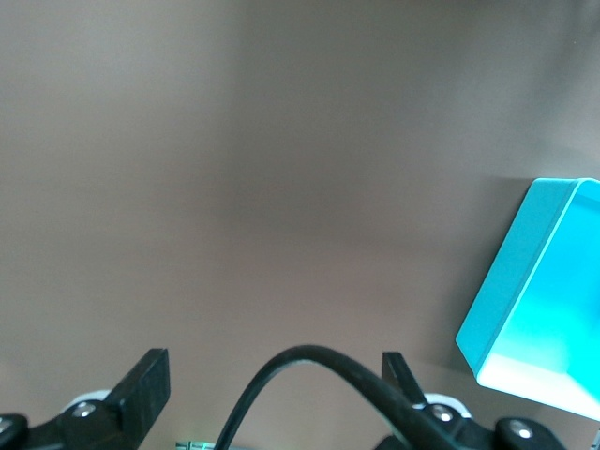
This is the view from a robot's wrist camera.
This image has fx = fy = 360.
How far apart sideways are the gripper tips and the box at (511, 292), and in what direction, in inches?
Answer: right: 11.5 inches
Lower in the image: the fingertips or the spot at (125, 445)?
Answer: the spot at (125, 445)
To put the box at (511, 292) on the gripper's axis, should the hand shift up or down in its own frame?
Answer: down
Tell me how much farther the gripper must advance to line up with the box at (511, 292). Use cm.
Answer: 30.6 centimeters
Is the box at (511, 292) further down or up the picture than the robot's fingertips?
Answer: up
